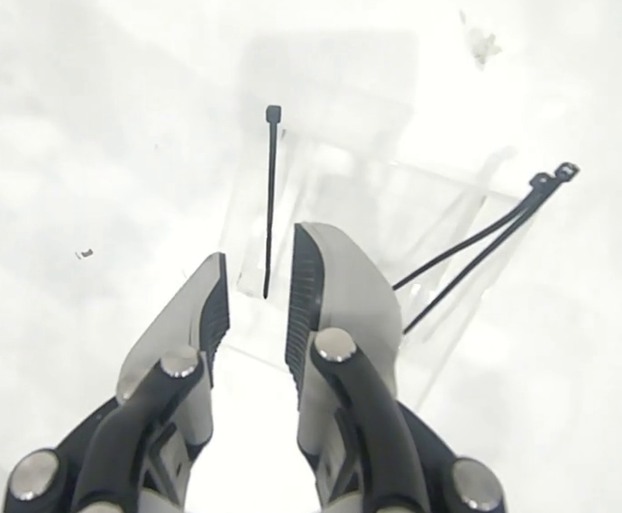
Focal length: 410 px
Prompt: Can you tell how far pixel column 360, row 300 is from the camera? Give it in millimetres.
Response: 99 mm

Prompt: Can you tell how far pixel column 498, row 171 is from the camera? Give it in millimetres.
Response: 164 mm

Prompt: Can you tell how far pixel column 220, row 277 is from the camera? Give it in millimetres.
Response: 109 mm

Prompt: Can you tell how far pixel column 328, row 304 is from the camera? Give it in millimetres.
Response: 96 mm

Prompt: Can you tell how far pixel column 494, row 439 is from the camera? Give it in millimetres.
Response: 203 mm

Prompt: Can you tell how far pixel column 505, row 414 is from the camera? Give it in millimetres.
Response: 197 mm

